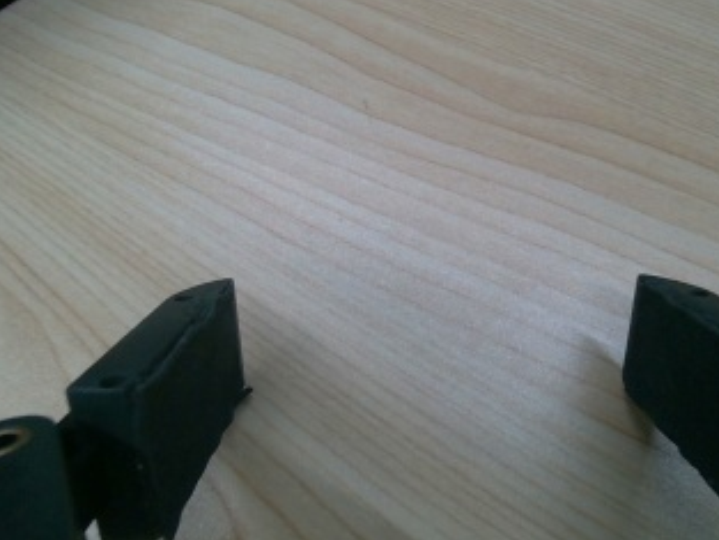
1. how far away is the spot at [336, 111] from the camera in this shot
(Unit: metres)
It's 0.140 m away.
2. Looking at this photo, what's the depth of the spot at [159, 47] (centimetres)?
About 15.7 cm from the camera.
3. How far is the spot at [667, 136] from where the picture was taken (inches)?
Approximately 5.1 in.
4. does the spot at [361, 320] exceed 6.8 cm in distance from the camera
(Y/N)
Y
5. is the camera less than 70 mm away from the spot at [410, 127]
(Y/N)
N
